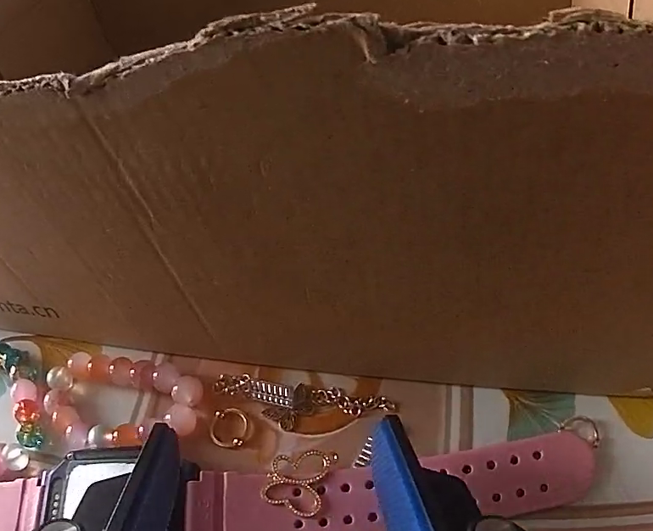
Of the spot at pixel (552,243) and the spot at pixel (86,479), the one sitting further away is the spot at pixel (86,479).
Between the spot at pixel (104,140) and the spot at pixel (368,422), the one closer to the camera is the spot at pixel (104,140).
The spot at pixel (62,153) sits 0.10 m from the camera.
Measured from the camera, the spot at pixel (439,269) is 0.11 m away.
The camera is separated from the spot at pixel (476,150) by 0.08 m.
